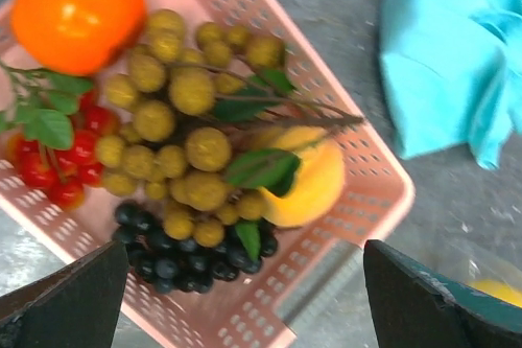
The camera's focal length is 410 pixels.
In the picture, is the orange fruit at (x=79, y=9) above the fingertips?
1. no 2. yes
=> 2
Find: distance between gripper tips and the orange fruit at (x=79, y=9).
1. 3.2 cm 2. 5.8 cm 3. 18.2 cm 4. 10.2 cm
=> 3
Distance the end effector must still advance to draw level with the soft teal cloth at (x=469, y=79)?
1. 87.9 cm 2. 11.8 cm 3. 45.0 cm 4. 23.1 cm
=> 4
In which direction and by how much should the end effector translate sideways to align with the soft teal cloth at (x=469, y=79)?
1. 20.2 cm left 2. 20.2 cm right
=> 2
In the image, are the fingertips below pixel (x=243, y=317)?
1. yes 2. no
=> 2
